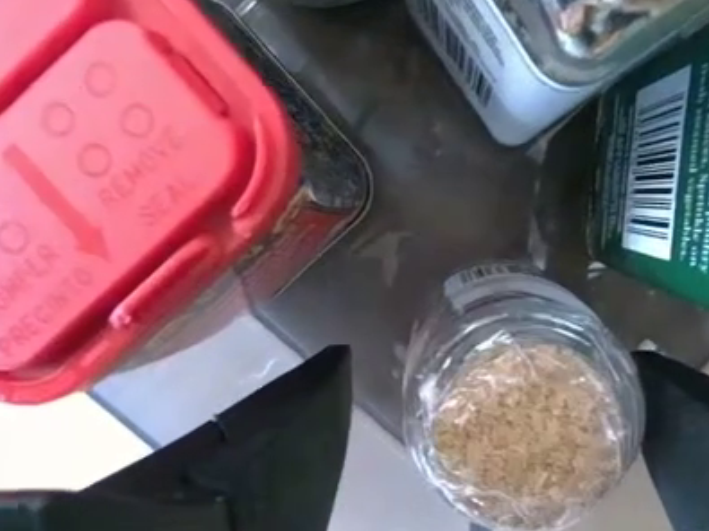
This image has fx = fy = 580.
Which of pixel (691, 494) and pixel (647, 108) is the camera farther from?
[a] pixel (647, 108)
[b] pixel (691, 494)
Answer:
[a]
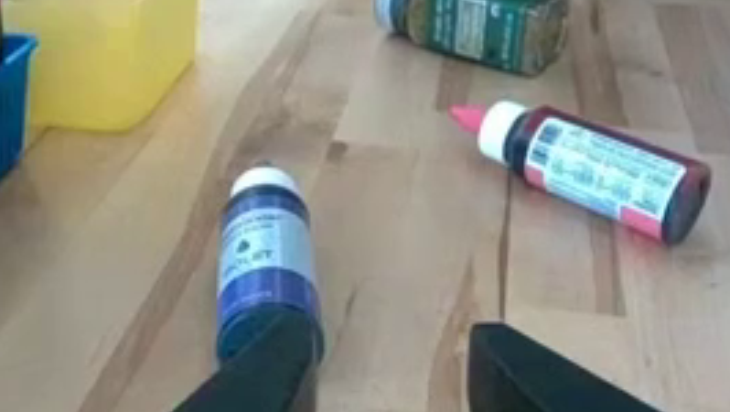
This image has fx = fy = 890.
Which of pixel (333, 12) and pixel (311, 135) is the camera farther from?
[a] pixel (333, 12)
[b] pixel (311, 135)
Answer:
[a]
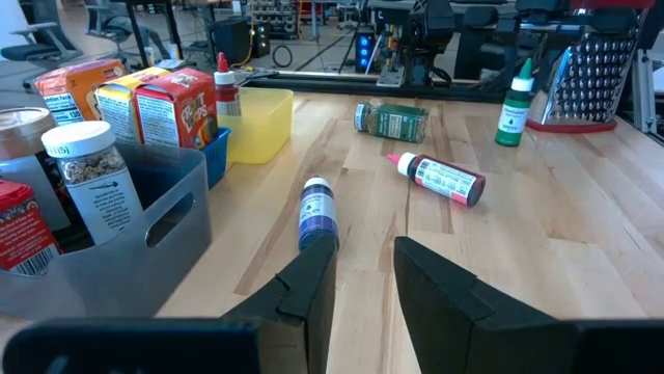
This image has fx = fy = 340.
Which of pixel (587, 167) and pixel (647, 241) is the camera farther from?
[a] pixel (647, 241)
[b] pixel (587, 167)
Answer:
[b]
